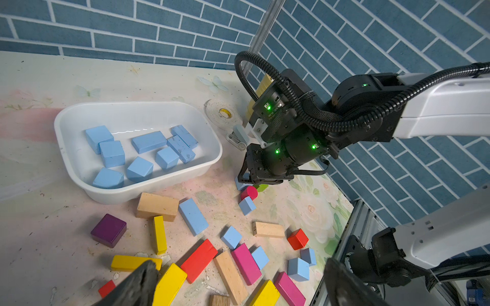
On the horizontal axis of the image, the white tub at (131,119) is positioned relative to the gripper on the left.
To line up with the gripper, the blue cube at (97,134) must be moved to the right in this image.
Compared with the blue cube at (97,134), the blue brick at (196,222) sits to the right in the photo.
The vertical direction in the picture that takes the blue brick at (196,222) to the blue cube at (97,134) is up.
In this shot, the vertical image direction of the blue brick at (196,222) with respect to the white tub at (131,119) is down.
